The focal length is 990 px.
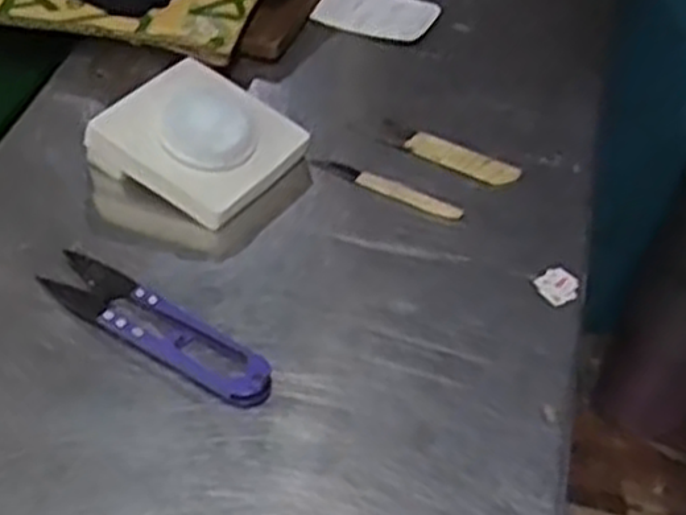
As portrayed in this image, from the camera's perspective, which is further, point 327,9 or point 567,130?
point 327,9

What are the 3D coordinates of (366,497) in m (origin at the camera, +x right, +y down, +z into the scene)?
(0.009, 0.090, 0.369)

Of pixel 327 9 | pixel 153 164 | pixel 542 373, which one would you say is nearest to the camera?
pixel 542 373

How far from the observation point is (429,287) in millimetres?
452

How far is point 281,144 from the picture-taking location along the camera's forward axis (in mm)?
493

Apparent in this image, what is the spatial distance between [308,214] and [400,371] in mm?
100

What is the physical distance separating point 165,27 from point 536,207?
8.80 inches

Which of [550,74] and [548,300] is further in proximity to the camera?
[550,74]

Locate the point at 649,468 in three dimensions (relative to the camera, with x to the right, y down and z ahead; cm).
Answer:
(22.8, 15.7, 73.7)

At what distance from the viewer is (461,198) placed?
500 mm

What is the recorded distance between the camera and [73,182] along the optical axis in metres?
0.489

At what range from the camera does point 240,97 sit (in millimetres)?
499

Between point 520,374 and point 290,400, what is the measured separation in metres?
0.099

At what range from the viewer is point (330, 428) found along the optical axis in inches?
15.36

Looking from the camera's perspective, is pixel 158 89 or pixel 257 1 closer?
pixel 158 89

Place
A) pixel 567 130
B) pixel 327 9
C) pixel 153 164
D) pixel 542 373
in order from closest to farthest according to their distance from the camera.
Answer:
pixel 542 373
pixel 153 164
pixel 567 130
pixel 327 9

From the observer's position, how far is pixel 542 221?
19.27 inches

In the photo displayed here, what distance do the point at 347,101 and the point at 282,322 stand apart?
0.168 m

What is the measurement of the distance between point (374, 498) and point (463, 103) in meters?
0.267

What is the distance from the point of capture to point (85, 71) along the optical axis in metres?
0.553

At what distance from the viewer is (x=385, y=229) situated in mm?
481

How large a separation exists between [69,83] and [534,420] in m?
0.313

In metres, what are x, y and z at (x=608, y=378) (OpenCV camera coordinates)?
(0.191, 0.087, 0.715)
